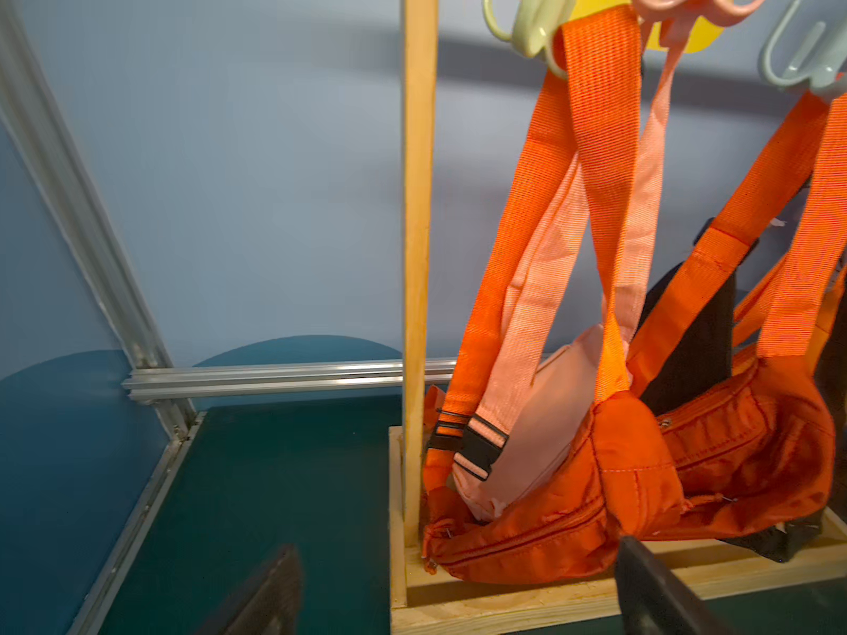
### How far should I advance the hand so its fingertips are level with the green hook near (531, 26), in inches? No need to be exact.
7 in

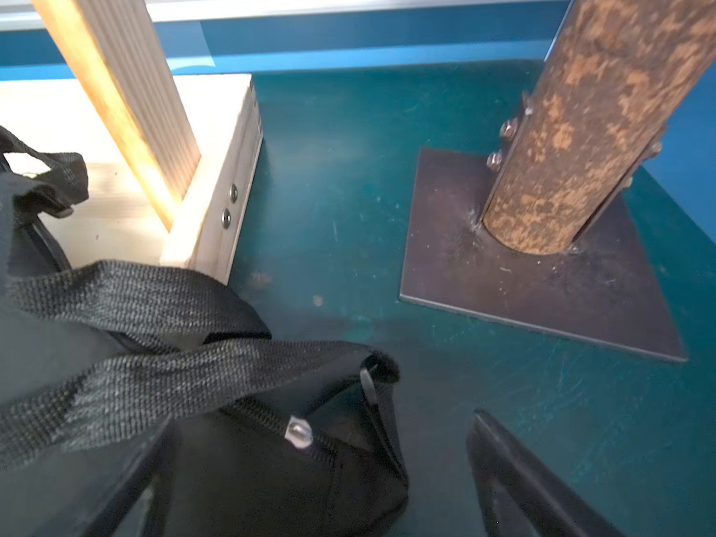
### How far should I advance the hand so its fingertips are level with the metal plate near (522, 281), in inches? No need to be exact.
4 in

